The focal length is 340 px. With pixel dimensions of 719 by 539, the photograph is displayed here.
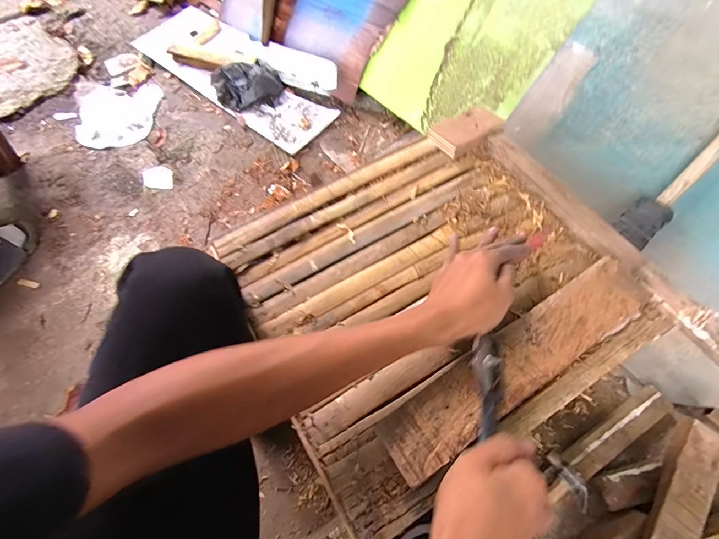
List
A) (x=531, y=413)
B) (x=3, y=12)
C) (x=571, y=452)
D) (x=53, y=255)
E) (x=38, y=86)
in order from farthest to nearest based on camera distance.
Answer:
(x=3, y=12) → (x=38, y=86) → (x=53, y=255) → (x=571, y=452) → (x=531, y=413)

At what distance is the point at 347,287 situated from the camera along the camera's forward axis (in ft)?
1.33

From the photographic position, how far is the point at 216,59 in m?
1.14

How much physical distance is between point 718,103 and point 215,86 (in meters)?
1.25

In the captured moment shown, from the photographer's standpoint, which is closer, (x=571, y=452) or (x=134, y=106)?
(x=571, y=452)

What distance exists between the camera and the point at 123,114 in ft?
3.56

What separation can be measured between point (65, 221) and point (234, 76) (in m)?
0.67

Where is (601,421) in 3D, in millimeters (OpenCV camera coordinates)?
(484, 304, 674)

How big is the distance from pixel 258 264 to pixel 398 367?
0.690 ft

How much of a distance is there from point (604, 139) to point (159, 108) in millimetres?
1262

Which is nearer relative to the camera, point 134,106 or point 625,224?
point 625,224

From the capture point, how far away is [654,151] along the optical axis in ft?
2.07

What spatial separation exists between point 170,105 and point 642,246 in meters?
1.36

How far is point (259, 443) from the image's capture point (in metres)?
0.68

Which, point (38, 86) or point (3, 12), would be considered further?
point (3, 12)

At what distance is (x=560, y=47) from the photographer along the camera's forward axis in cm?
70.3

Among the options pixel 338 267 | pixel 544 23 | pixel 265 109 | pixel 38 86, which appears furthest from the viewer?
pixel 38 86

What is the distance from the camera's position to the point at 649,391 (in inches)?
26.78

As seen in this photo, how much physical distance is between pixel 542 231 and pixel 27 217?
51.31 inches

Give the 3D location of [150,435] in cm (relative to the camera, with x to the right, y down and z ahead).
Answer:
(-12.9, 10.2, 20.8)

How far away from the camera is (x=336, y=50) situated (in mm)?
1053

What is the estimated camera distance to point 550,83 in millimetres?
723

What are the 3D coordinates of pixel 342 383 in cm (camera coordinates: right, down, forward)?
(-1.4, 9.4, 27.9)
